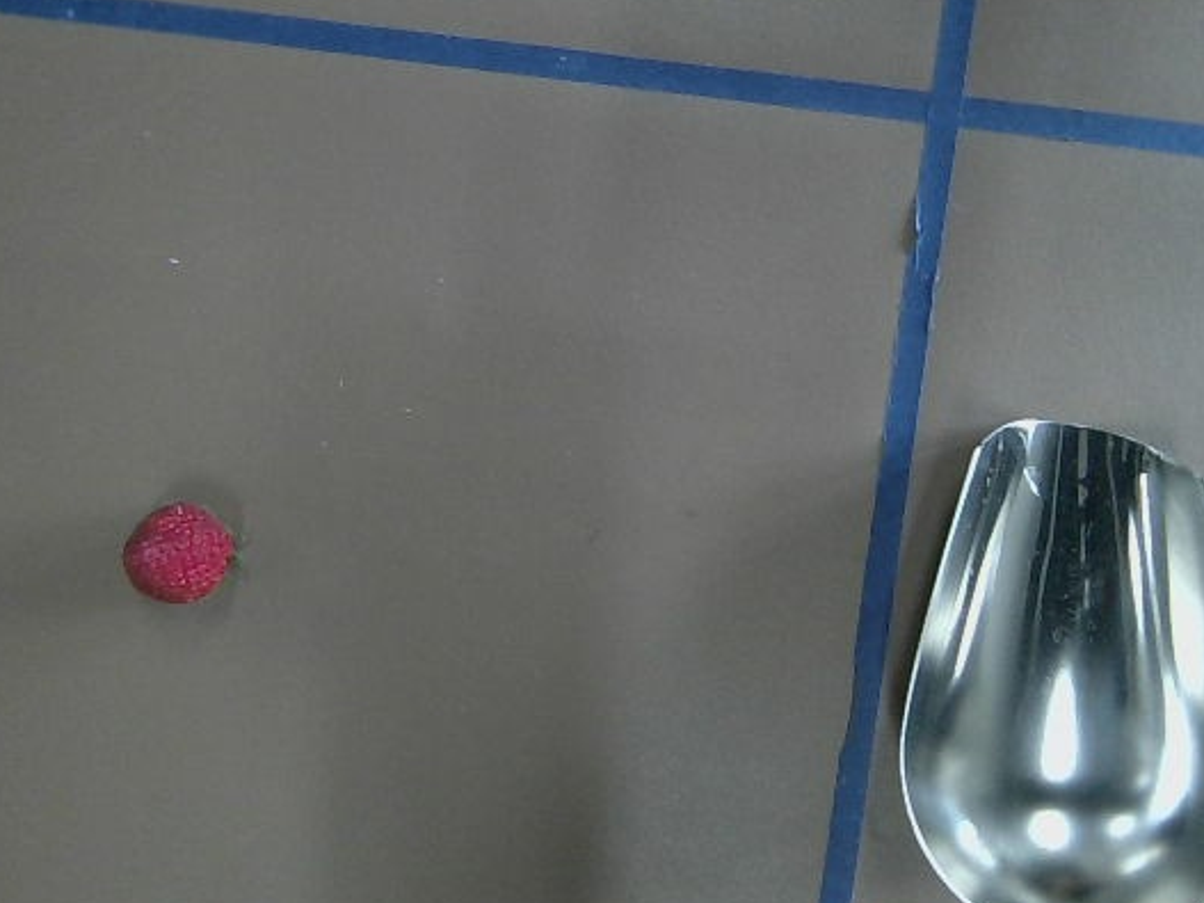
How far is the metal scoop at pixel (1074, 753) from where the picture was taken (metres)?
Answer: 0.310 metres.
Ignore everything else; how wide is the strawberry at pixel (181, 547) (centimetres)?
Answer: 2.9 centimetres.
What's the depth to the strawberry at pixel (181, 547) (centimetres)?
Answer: 32.1 centimetres.
